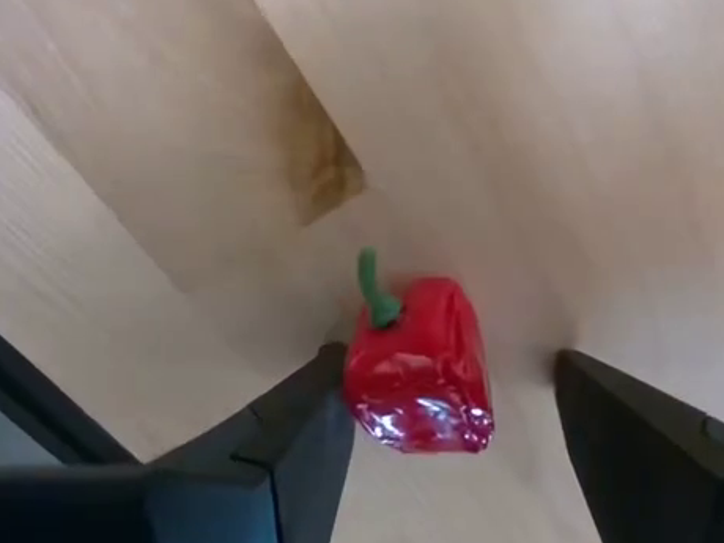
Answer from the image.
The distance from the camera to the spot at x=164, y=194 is 0.098 meters.
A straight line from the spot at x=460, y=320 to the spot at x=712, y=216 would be 0.048 meters long.
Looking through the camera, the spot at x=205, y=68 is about 0.087 meters away.
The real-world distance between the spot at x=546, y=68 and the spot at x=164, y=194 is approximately 0.070 meters.
